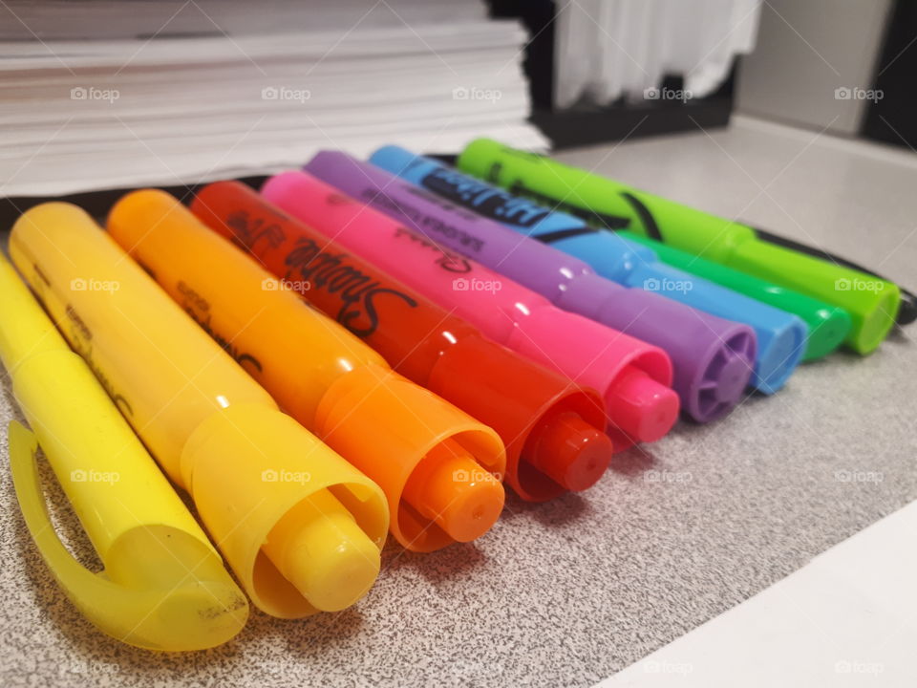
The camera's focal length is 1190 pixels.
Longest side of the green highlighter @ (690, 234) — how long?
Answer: 12.4 cm
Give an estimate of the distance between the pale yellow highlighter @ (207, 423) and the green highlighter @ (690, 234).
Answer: 15.0 cm
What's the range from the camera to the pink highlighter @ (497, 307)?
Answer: 26.8 cm
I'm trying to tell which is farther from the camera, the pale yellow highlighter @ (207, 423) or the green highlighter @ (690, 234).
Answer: the green highlighter
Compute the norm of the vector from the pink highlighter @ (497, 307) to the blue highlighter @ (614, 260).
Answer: 4.1 cm
